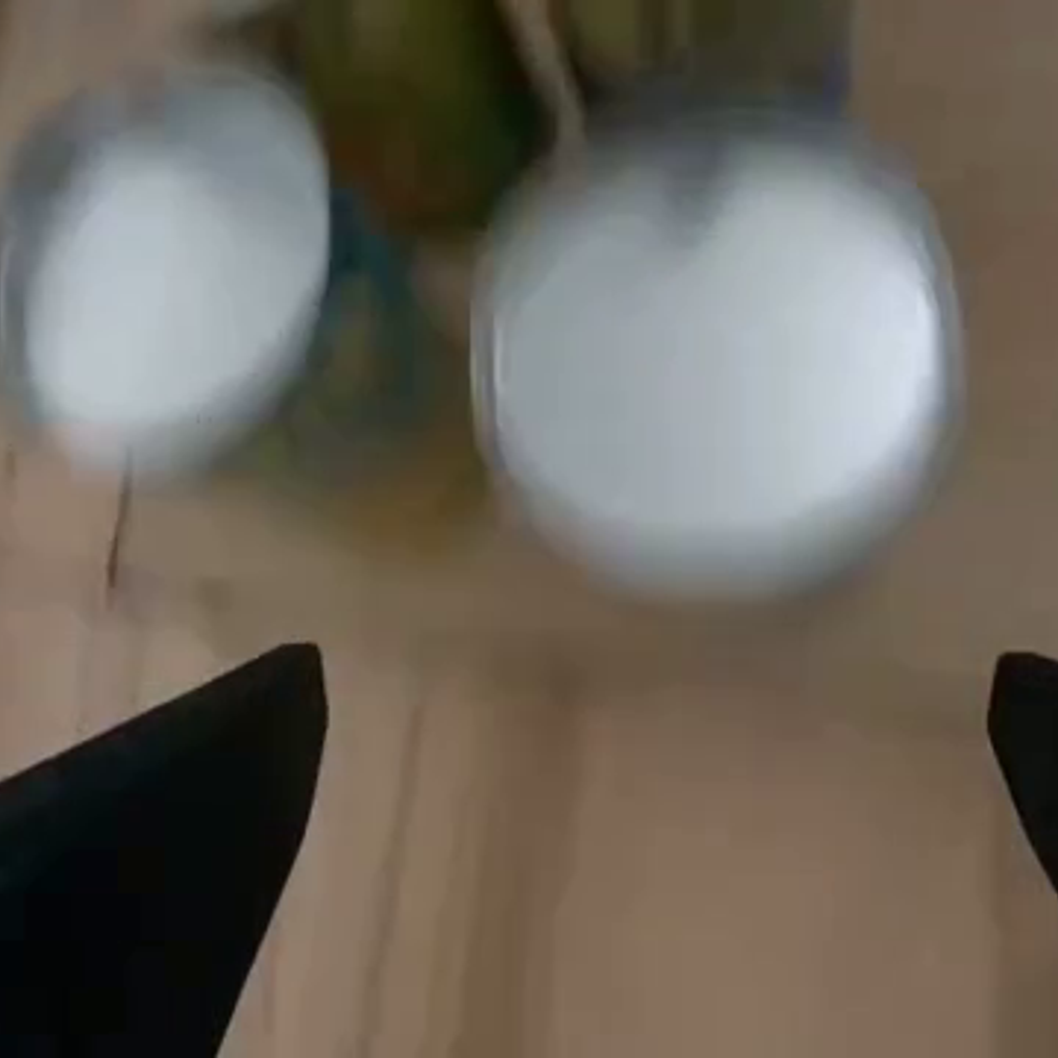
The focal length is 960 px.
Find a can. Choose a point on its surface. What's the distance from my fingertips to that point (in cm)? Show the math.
Where the fingertips would meet: pixel (682, 704), depth ~ 11.0 cm
Can: pixel (715, 312), depth ~ 13.4 cm
Ahead = object depth - fingertip depth = 13.4 - 11.0 = 2.4 cm
Right of the fingertips ~ 0.7 cm
Down from the fingertips ~ -5.1 cm
Total distance = sqrt(ahead**2 + right**2 + down**2) = sqrt(2.4**2 + 0.7**2 + (-5.1)**2) = 5.7 cm
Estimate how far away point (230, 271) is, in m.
0.149
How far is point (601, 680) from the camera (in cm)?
26.6
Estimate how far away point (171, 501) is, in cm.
25.6
